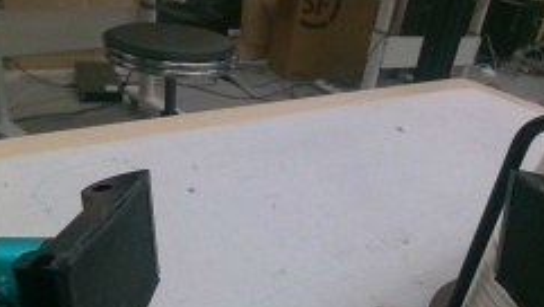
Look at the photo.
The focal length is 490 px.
> What distance separates point (439, 276) from the camera?
About 0.289 m
> camera distance: point (344, 202) less than point (366, 104)?
Yes
> How far off is point (527, 80) from whoever took this picture?
About 3.435 m
> Estimate the distance between the camera and point (68, 305).
About 0.063 m
